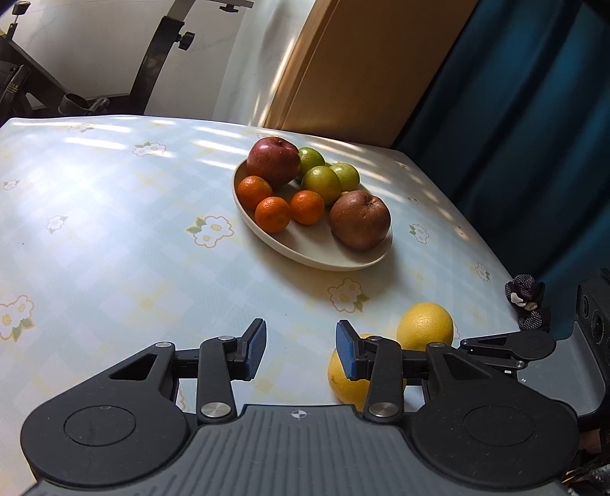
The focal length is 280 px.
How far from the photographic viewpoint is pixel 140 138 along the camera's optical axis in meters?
0.324

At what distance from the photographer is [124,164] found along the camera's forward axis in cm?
27.9

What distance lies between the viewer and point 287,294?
25.2cm

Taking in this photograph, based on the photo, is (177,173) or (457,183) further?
(457,183)

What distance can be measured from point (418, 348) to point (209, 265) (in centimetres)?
19.6

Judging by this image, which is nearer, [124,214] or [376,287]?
[124,214]

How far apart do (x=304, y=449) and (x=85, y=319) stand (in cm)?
19.7

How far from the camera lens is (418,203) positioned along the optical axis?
0.487 meters

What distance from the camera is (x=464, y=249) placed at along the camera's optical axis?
44.7 centimetres

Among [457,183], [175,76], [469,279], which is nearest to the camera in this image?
[469,279]

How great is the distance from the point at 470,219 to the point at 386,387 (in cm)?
66.3

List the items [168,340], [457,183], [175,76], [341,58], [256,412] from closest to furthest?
[256,412]
[168,340]
[341,58]
[457,183]
[175,76]

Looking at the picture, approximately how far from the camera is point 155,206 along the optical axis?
0.259 m

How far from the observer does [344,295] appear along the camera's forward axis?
0.277 meters

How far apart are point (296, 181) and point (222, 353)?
0.307m

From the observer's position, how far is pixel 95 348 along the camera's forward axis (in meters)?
0.154

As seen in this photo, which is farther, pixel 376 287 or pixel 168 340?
pixel 376 287

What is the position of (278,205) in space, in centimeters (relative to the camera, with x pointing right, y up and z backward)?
(-2.0, 5.0, -27.0)

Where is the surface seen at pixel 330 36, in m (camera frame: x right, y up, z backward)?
(0.054, 0.387, -0.387)

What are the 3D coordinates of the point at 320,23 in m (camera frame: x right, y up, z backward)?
(0.036, 0.402, -0.365)

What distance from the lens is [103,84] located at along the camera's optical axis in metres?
0.688

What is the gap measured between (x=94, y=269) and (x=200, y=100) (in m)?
0.981

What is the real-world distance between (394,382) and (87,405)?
3.29 inches
